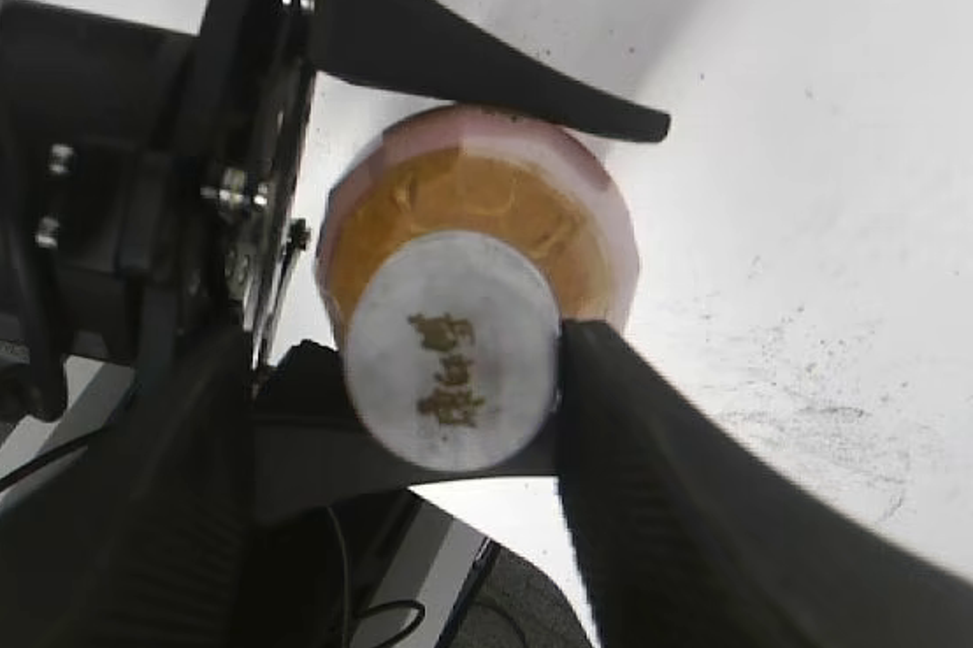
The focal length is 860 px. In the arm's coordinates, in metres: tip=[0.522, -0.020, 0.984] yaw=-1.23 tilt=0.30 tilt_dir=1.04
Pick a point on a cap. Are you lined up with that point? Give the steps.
Cap: at (450, 355)
Going straight down, the gripper lands at: (406, 388)
Offset right in the picture ≈ 0.007 m
Offset up in the picture ≈ 0.008 m
Picture right, in the arm's axes = (cos(yaw), sin(yaw)) = (cos(-1.23), sin(-1.23)) = (0.334, -0.942)
Picture up, in the arm's axes = (-sin(yaw), cos(yaw)) = (0.942, 0.334)
Move = offset right * picture right + offset up * picture up = 0.007 * (0.334, -0.942) + 0.008 * (0.942, 0.334) = (0.010, -0.004) m
New position = tip + move = (0.522, -0.020) + (0.010, -0.004) = (0.532, -0.024) m
Distance to move = sqrt(0.010^2 + (-0.004)^2) = 0.011 m
Lined up (within 0.02 m)? 0.011 < 0.02, so yes
